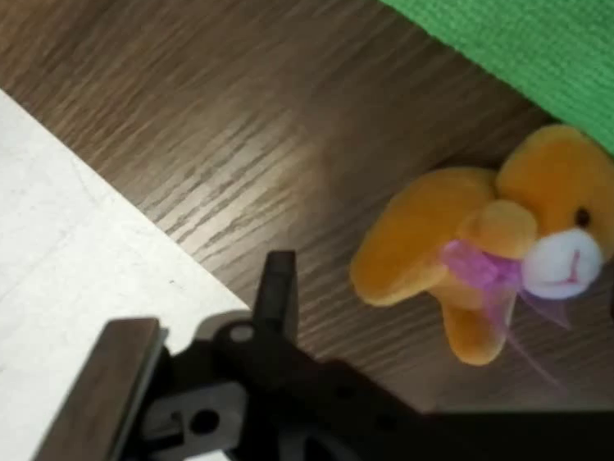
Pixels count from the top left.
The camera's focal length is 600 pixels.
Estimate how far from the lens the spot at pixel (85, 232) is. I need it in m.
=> 1.224 meters.
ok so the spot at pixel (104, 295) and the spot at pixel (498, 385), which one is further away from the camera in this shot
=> The spot at pixel (104, 295).
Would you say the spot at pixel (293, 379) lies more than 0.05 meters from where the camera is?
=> Yes.
